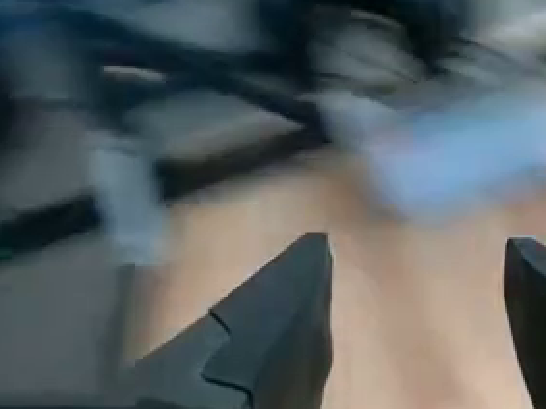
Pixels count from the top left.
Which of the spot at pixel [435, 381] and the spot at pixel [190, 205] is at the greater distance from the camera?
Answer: the spot at pixel [190, 205]
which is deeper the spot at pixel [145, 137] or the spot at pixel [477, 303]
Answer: the spot at pixel [145, 137]
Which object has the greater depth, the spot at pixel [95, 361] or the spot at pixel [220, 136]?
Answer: the spot at pixel [220, 136]
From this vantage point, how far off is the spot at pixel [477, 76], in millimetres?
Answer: 626 millimetres
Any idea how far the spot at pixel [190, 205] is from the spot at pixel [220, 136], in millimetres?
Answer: 121 millimetres
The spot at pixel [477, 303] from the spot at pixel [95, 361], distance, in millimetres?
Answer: 314 millimetres
